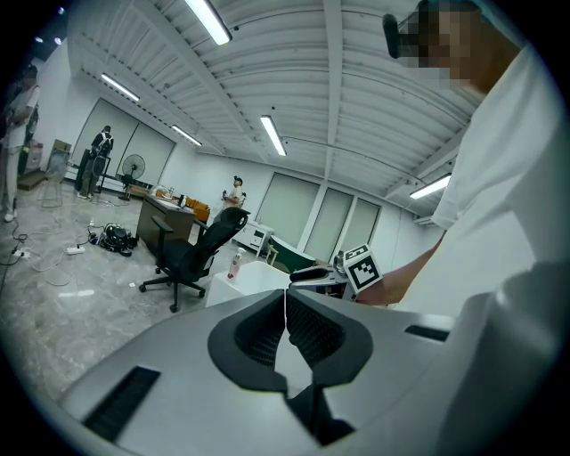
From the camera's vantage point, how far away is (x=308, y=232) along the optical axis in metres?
3.726

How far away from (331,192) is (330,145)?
1.703 m

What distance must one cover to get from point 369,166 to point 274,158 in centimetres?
268.6

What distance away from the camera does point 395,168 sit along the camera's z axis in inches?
72.09

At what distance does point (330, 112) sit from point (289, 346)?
252.7cm

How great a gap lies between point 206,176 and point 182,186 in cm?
144.9

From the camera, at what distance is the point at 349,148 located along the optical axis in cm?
222.6

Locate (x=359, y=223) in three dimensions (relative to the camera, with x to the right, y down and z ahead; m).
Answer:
(2.061, -0.085, 3.442)

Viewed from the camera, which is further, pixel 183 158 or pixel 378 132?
pixel 183 158

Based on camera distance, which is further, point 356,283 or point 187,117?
point 187,117

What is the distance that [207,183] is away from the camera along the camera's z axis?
4621 mm

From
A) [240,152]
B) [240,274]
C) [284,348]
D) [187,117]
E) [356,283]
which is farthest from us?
[240,152]

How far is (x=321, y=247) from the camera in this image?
11.995ft

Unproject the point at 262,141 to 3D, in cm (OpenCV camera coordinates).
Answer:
(-58.7, -225.0, 314.7)

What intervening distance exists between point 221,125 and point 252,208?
8.334ft

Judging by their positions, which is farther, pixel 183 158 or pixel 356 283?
pixel 183 158

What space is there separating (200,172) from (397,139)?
6.156 metres

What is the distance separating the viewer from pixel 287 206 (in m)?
3.932

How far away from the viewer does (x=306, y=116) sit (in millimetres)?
1867

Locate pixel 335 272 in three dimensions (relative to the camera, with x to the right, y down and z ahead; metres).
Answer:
(0.114, 0.102, 0.285)

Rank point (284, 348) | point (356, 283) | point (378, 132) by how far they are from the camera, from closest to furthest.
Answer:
point (356, 283)
point (284, 348)
point (378, 132)

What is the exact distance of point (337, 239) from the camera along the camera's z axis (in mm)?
3573

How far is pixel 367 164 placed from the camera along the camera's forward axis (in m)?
2.446
